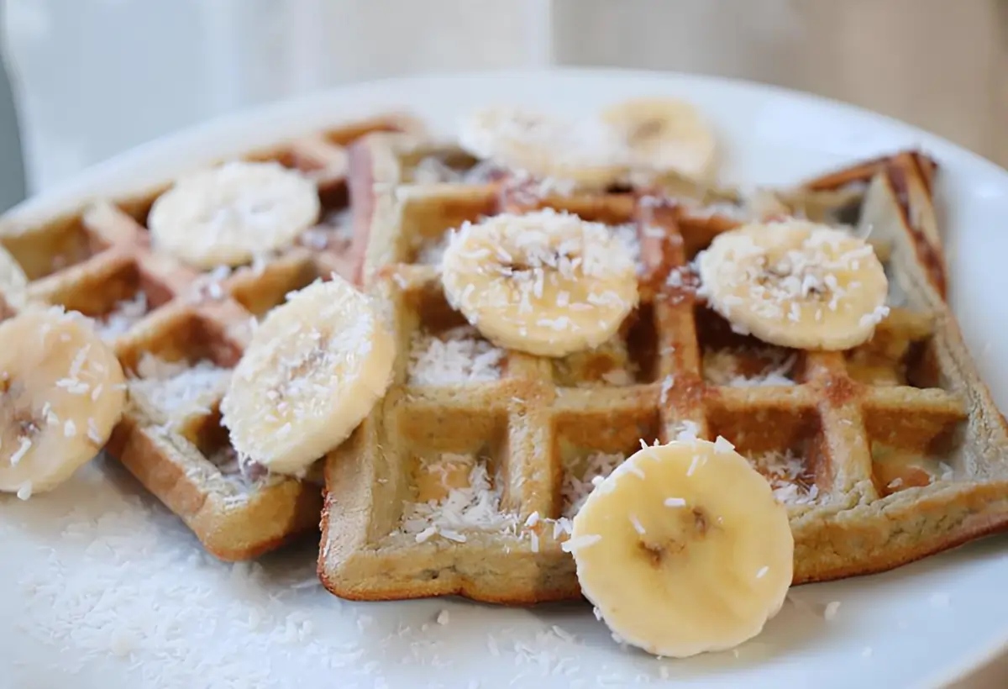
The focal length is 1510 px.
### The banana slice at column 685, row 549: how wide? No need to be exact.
31 mm

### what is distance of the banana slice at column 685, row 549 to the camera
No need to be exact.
210 mm

